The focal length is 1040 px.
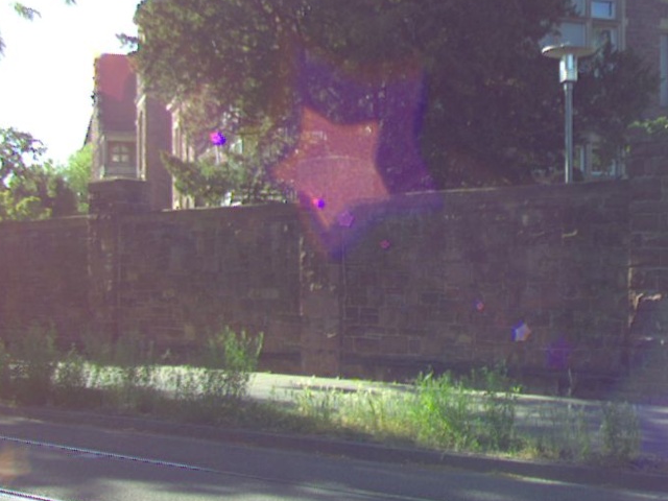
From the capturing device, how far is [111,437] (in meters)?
10.2

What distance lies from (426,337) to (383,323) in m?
0.68

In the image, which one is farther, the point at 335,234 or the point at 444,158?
the point at 444,158

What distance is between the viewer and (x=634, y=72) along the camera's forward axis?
63.7 feet

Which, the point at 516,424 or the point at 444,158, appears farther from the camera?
the point at 444,158

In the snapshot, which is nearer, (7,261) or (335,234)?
(335,234)

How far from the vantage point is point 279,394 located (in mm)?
12005

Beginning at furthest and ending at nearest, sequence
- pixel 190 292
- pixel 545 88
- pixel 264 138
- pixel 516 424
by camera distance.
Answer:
1. pixel 264 138
2. pixel 545 88
3. pixel 190 292
4. pixel 516 424

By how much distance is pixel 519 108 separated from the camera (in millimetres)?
18046

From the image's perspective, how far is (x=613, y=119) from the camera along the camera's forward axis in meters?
19.4

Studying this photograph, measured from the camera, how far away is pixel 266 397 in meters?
11.8

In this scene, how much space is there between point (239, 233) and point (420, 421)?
645cm

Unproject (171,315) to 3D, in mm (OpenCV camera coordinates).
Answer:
(-2380, 947, 15715)

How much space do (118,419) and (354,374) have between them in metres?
3.49

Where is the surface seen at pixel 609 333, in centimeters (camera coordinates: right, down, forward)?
(290, 85, 1078)

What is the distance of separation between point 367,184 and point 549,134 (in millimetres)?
7602

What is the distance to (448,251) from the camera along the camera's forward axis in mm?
12244

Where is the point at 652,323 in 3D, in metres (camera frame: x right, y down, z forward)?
(3.24, 0.72, 10.33)

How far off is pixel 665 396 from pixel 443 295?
300cm

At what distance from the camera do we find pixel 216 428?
9.74 m

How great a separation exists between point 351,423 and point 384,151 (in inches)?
437

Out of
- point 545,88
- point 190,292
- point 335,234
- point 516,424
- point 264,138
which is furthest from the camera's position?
point 264,138

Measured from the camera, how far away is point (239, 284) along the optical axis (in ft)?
48.2
